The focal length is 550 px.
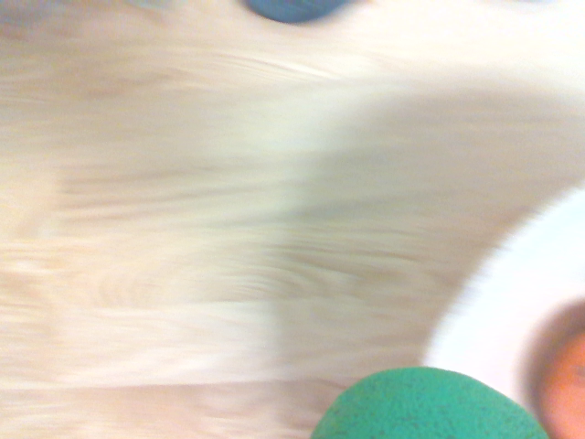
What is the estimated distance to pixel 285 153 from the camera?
1.244ft

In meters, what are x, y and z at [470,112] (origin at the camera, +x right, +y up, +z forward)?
(0.119, 0.072, 0.373)

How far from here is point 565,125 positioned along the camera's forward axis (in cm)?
36.4

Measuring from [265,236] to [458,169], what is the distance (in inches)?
5.30

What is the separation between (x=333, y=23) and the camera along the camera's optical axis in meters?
0.395

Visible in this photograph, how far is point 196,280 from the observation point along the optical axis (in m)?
0.369

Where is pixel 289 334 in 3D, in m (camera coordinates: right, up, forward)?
(-0.002, -0.073, 0.356)

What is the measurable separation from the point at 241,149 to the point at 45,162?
14.1cm

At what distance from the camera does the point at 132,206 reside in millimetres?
383

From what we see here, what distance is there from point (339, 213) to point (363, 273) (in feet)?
0.139

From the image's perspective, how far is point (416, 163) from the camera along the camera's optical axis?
36.9cm

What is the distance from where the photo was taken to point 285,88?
0.389 meters

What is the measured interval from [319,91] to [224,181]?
91 millimetres

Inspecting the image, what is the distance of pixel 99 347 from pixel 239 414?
103 mm

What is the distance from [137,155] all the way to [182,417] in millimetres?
178

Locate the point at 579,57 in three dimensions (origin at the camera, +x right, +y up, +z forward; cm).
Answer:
(19.1, 10.9, 37.2)

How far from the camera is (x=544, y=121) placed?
366mm

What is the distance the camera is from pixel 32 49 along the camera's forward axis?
1.355ft
